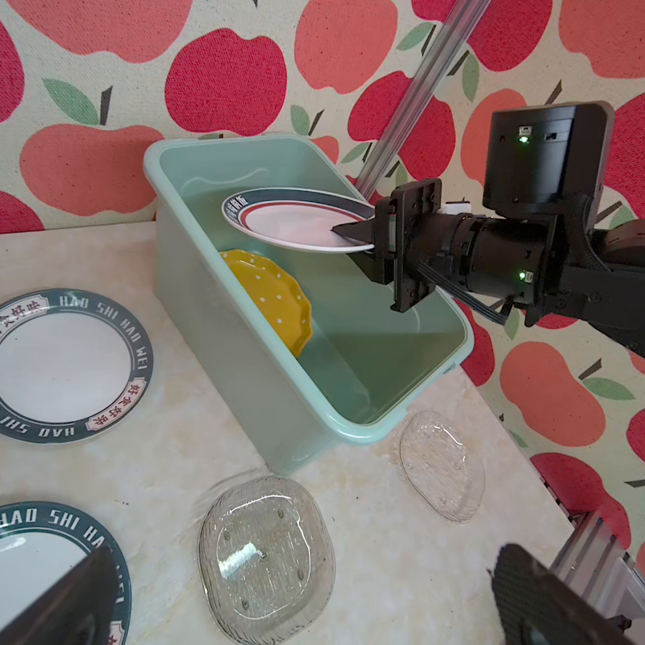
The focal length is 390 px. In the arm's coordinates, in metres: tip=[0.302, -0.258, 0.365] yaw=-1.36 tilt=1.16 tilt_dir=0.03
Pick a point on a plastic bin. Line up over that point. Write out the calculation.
Plastic bin: pixel (218, 336)
Going straight down, the gripper lands at: (156, 636)
Error right in the picture ~ 0.003 m
Error up in the picture ~ 0.257 m
Picture right, in the arm's axes = (cos(yaw), sin(yaw)) = (cos(-1.36), sin(-1.36)) = (0.209, -0.978)
Picture up, in the arm's axes = (-sin(yaw), cos(yaw)) = (0.978, 0.209)
Move = error right * picture right + error up * picture up = 0.003 * (0.209, -0.978) + 0.257 * (0.978, 0.209) = (0.252, 0.051) m
Goal = tip + move = (0.302, -0.258) + (0.252, 0.051) = (0.554, -0.207) m
Length of the move = sqrt(0.252**2 + 0.051**2) = 0.257 m
Already lined up (within 0.02 m)? 0.257 >= 0.02, so no
